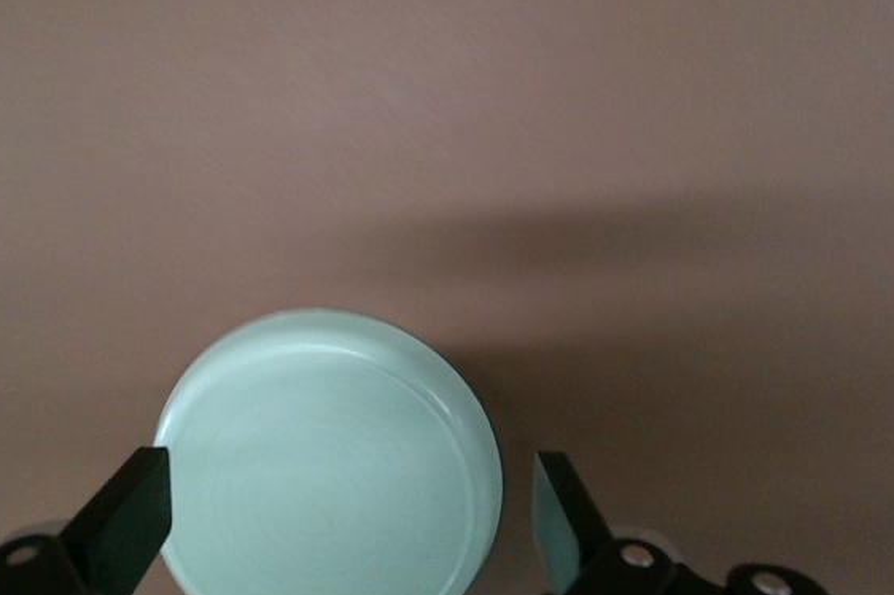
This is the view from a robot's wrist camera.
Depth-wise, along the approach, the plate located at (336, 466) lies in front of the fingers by 12.3 centimeters.
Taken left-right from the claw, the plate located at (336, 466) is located 1.7 centimeters left.
